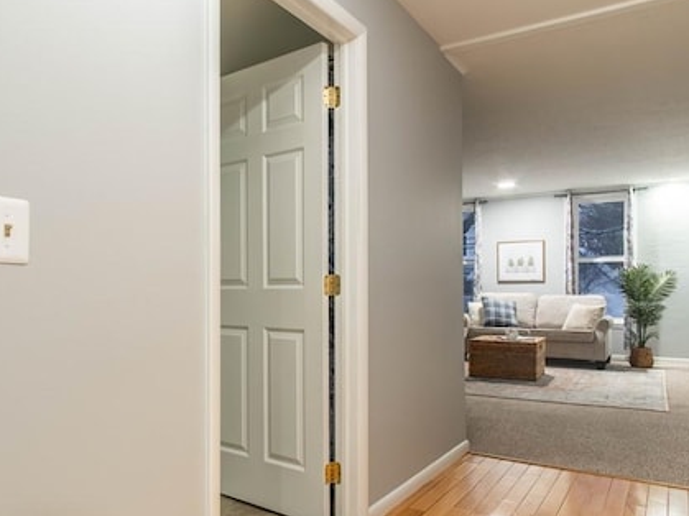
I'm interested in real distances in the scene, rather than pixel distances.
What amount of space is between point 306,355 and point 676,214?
6791 mm

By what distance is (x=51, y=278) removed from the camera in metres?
1.13

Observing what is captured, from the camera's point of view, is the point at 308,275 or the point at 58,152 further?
the point at 308,275

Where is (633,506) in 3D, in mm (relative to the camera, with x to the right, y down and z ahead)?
(1304, 1126, 2492)

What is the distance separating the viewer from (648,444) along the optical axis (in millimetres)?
3481

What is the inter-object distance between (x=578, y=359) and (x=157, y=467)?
6594 millimetres

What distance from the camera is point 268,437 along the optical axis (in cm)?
241

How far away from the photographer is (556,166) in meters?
6.34

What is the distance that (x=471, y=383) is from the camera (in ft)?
18.8

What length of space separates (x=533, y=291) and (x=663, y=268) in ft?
5.42

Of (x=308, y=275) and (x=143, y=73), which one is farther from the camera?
(x=308, y=275)

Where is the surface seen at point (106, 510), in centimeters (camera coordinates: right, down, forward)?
(-54, 57, 121)

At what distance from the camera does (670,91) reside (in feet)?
12.8

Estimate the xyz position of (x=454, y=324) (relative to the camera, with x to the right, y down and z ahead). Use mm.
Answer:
(638, 391, 3248)

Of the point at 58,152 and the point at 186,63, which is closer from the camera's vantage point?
the point at 58,152

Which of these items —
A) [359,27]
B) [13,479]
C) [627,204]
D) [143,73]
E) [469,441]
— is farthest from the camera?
[627,204]

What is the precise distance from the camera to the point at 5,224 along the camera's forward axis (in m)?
1.05

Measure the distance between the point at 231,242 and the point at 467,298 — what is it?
22.0 ft

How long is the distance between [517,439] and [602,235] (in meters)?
5.16

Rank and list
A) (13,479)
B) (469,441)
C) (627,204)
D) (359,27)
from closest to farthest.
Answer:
(13,479), (359,27), (469,441), (627,204)

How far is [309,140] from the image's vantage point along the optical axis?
2322 mm

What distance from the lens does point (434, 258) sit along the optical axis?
2993 millimetres

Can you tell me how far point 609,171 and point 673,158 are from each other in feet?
2.46
